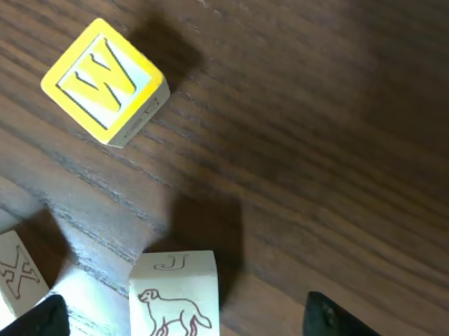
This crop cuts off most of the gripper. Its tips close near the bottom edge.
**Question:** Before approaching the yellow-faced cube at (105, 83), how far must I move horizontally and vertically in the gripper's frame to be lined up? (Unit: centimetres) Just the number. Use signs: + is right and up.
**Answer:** (-2.4, 5.5)

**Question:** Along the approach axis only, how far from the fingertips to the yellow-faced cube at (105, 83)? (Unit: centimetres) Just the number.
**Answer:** 4.7

